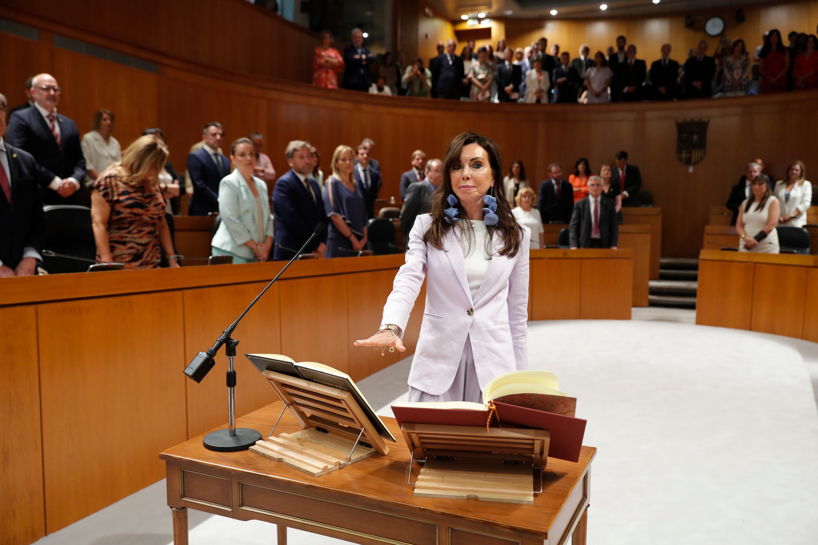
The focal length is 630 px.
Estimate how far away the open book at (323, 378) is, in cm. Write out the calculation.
Endpoints: (245, 355), (391, 434)
Physical size ~ 35.3 cm
Apparent size = sqrt((391 - 245)**2 + (434 - 355)**2) = 166 px
Distance from the camera = focal length * physical size / apparent size = 630 * 35.3 / 166 = 134.0 cm
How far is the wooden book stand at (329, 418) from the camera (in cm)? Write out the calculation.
Endpoints: (262, 373), (388, 451)
Physical size ~ 33.5 cm
Apparent size = sqrt((388 - 262)**2 + (451 - 373)**2) = 148 px
Distance from the camera = focal length * physical size / apparent size = 630 * 33.5 / 148 = 142.6 cm
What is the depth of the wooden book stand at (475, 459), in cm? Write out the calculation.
Endpoints: (400, 429), (550, 438)
Physical size ~ 29.2 cm
Apparent size = sqrt((550 - 400)**2 + (438 - 429)**2) = 150 px
Distance from the camera = focal length * physical size / apparent size = 630 * 29.2 / 150 = 122.6 cm
